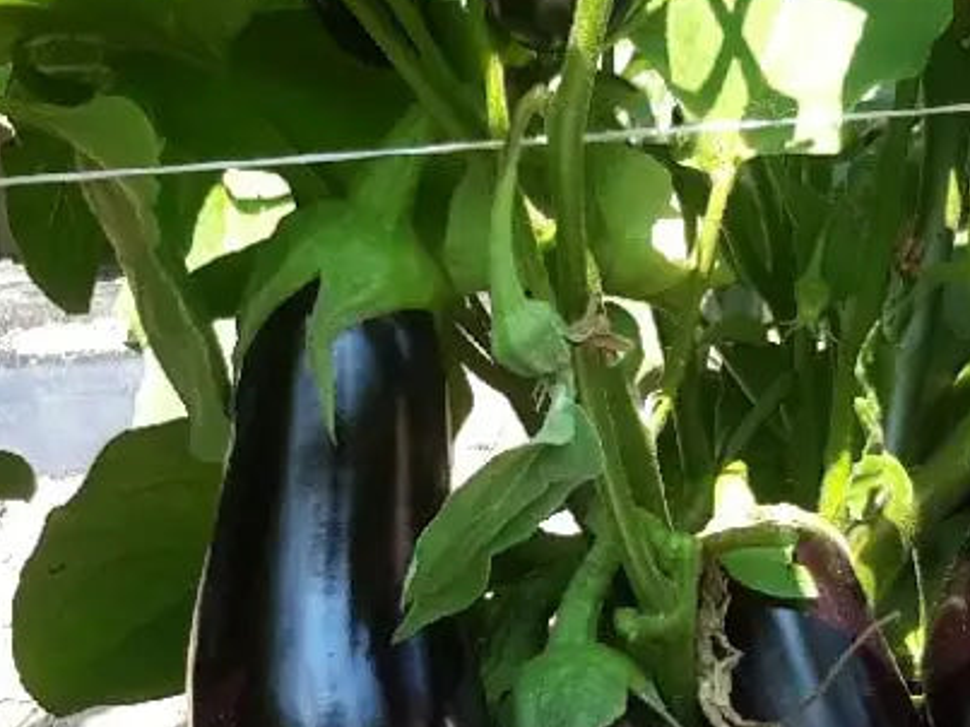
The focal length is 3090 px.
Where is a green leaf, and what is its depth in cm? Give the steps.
Pixel: (148, 258)
Endpoints: (90, 104), (220, 456)
Span in the image = sqrt((220 - 90)^2 + (456 - 104)^2) = 375 px
Actual span ≈ 9.9 cm
Distance from the camera = focal length * actual span / span in the image = 3090 * 9.9 / 375 = 81.6 cm
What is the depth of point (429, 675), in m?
0.767
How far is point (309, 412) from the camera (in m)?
0.770
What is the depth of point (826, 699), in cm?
79.2
